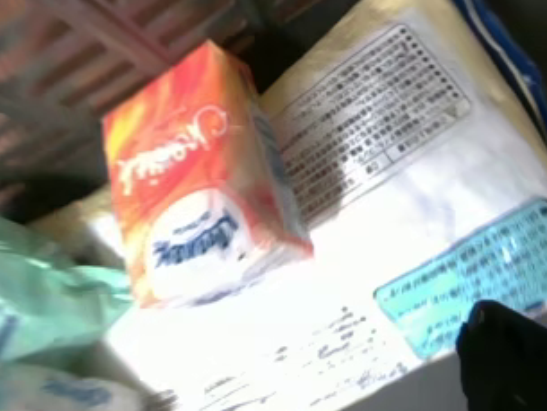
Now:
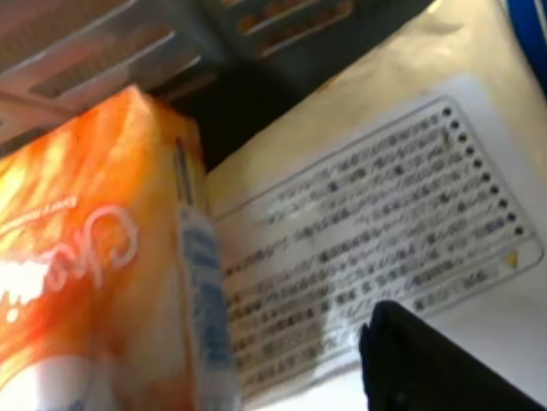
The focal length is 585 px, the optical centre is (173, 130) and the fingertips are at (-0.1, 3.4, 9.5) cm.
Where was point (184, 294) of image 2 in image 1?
[258, 148]
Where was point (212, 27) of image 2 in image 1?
out of view
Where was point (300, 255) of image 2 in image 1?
[325, 130]
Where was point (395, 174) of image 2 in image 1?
[376, 73]
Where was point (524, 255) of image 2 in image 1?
[460, 109]
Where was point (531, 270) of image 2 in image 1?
[466, 117]
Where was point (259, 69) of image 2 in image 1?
[281, 33]
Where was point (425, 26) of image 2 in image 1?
out of view
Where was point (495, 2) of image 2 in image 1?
out of view
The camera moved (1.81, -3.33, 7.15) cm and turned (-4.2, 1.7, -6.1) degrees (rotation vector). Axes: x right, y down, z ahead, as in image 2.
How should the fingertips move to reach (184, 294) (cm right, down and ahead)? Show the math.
Same point in image 1: (258, 148)
Lens distortion: small
With the camera's turn undone = (258, 148) rotated by (4.2, -1.7, 6.1) degrees = (240, 113)
Disparity in y = 113 - 294 = -181 px
Pixels from centre = 113 - 130 = -17 px
Depth = (focal length * move down - pixels from centre * move ahead) / disparity = (585 * (-3.33) - (-17) * 7.15) / (-181) = (-1948.05 - (-121.55)) / (-181) = -1826.5 / (-181) = 10.1 cm
Right of the camera = (x - centre x) * depth / focal length = (184 - 173) * 10.1 / 585 = 0.2 cm
Down from the camera = (y - centre y) * depth / focal length = (294 - 130) * 10.1 / 585 = 2.8 cm
From the fingertips = (right, down, depth) - fingertips = (0.2, 2.8, 10.1) - (-0.1, 3.4, 9.5) = (0.3, -0.6, 0.6) cm
Would the fingertips close on that exact spot? maybe
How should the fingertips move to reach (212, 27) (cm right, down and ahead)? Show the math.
Same point in image 1: out of view, so can't triangulate
Depth by eye ≈ 10.5 cm
Right of the camera = (x - centre x) * depth / focal length = (212 - 173) * 10.5 / 585 = 0.7 cm
Down from the camera = (y - centre y) * depth / focal length = (27 - 130) * 10.5 / 585 = -1.8 cm
From the fingertips = (right, down, depth) - fingertips = (0.7, -1.8, 10.5) - (-0.1, 3.4, 9.5) = (0.8, -5.2, 1.0) cm
Would the fingertips close on that exact spot? no
